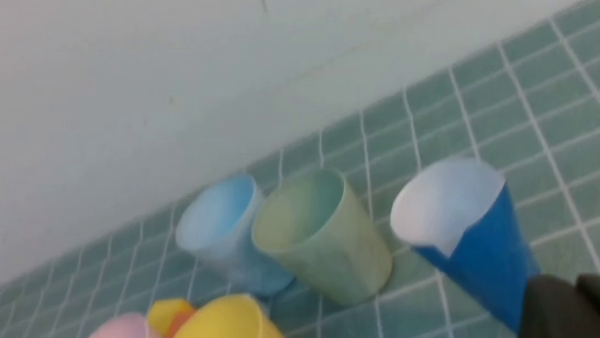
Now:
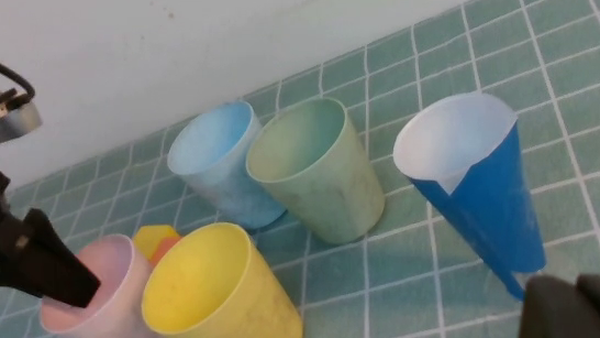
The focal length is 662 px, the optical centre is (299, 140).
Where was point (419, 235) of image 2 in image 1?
[428, 291]
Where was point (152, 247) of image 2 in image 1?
[166, 322]
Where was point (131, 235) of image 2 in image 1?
[145, 311]
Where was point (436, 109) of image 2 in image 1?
[429, 175]
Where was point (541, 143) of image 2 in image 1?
[539, 194]
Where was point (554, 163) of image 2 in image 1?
[553, 212]
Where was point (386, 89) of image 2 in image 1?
[384, 151]
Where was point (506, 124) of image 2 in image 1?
[495, 187]
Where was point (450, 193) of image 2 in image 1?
[448, 255]
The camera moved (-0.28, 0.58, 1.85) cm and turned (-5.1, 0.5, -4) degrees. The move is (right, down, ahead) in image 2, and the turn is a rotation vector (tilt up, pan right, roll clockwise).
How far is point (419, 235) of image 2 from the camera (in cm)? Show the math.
Same point in image 1: (428, 291)
Lens distortion: small
With the camera's turn undone = (428, 291) rotated by (5.1, -0.5, 4) degrees = (411, 238)
Parallax in x = 411 - 419 = -8 px, too small to triangulate
Depth ≈ 45.7 cm
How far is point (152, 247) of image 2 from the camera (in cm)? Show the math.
Same point in image 1: (166, 322)
Lens distortion: small
With the camera's turn undone = (166, 322) rotated by (5.1, -0.5, 4) degrees = (153, 251)
Parallax in y = 251 - 247 = 4 px, too small to triangulate
Depth ≈ 52.7 cm
